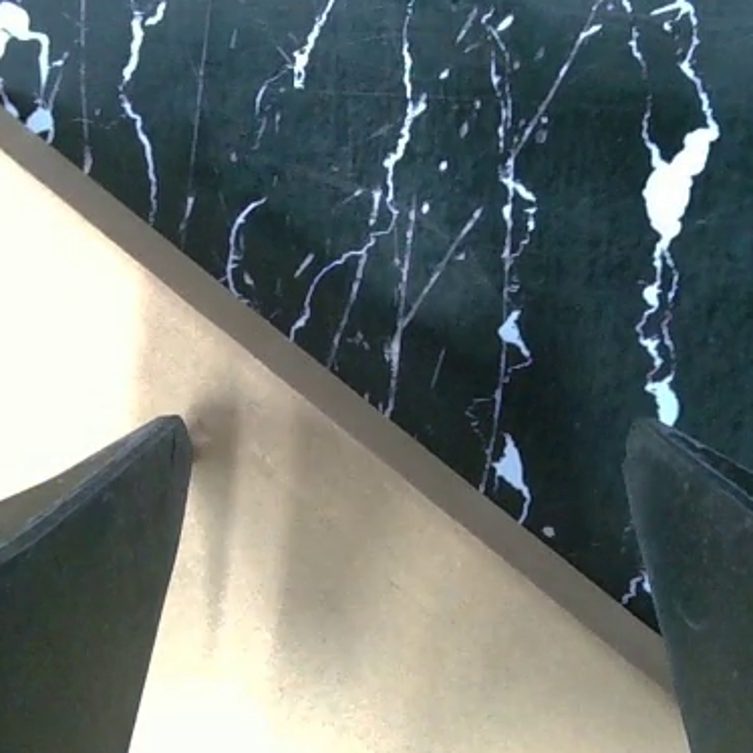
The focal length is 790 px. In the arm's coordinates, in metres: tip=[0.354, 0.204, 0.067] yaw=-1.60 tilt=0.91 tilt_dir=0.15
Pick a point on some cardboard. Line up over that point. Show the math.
Cardboard: pixel (373, 643)
Where the gripper would land: (406, 436)
Gap right in the picture ≈ -0.006 m
Gap up in the picture ≈ -0.037 m
Picture right, in the arm's axes = (cos(yaw), sin(yaw)) = (cos(-1.60), sin(-1.60)) = (-0.029, -1.000)
Picture up, in the arm's axes = (-sin(yaw), cos(yaw)) = (1.000, -0.029)
Move = gap right * picture right + gap up * picture up = -0.006 * (-0.029, -1.000) + (-0.037) * (1.000, -0.029) = (-0.037, 0.007) m
Target = tip + move = (0.354, 0.204) + (-0.037, 0.007) = (0.317, 0.211) m
Distance to move = sqrt((-0.037)^2 + 0.007^2) = 0.038 m
Lined up before the move (within 0.02 m)? 0.038 >= 0.02, so no
